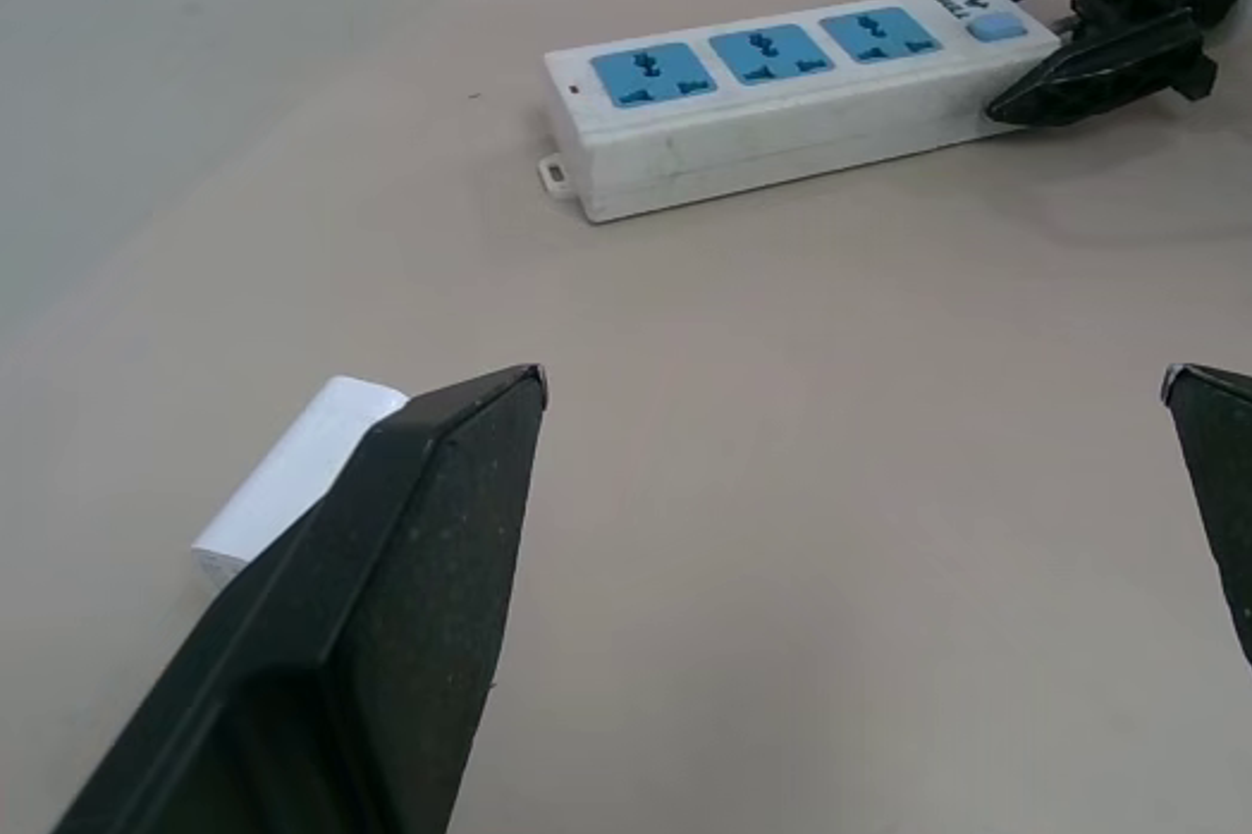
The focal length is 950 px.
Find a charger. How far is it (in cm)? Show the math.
Position in the image: (285, 481)
Edge pixels: (208, 573), (373, 384)
Apparent span = √((373 − 208)² + (573 − 384)²) = 251 px
Real span ≈ 4.9 cm
Depth = focal length × real span ÷ apparent span = 950 × 4.9 ÷ 251 = 18.5 cm
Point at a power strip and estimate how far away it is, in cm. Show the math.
Position in the image: (789, 101)
Edge pixels: (557, 140), (1040, 60)
Apparent span = √((1040 − 557)² + (140 − 60)²) = 490 px
Real span ≈ 16.5 cm
Depth = focal length × real span ÷ apparent span = 950 × 16.5 ÷ 490 = 32.0 cm
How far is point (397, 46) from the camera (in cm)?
37.6
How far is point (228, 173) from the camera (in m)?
0.312
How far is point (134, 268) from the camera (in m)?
0.278
